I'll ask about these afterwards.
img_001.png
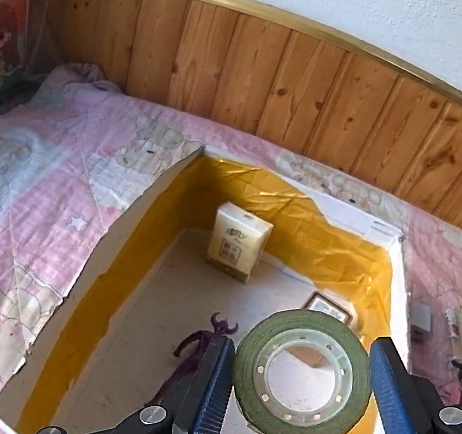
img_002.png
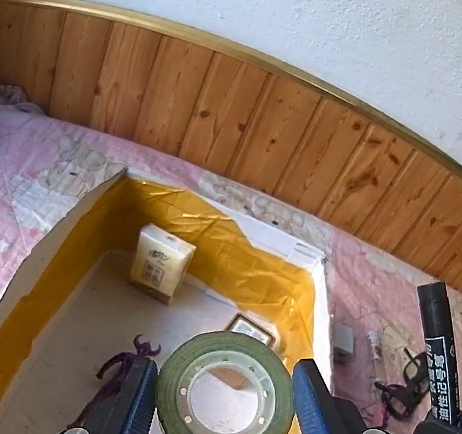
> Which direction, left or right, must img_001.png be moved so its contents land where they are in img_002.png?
Left.
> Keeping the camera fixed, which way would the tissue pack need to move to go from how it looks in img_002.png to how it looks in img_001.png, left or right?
Right.
